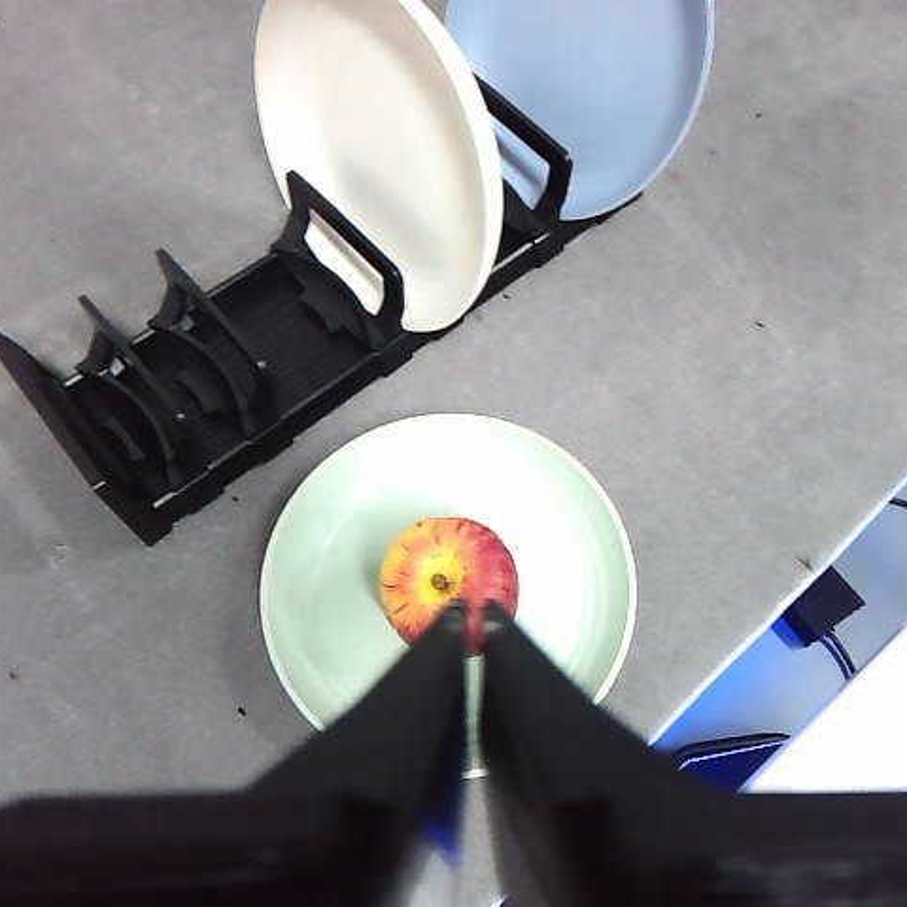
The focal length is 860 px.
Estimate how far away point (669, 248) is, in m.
0.583
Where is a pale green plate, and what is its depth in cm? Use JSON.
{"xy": [486, 471], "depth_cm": 50.0}
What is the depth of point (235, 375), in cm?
51.5
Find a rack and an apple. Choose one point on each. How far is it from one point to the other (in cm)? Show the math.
Rack: pixel (129, 397), depth ~ 50.3 cm
Apple: pixel (448, 558), depth ~ 41.5 cm
Offset across the image ~ 20.7 cm
Depth offset = 50.3 - 41.5 = 8.8 cm
Straight-line distance = sqrt(offset across the image**2 + depth offset**2) = sqrt(20.7**2 + 8.8**2) = 22.5 cm
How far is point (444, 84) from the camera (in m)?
0.412
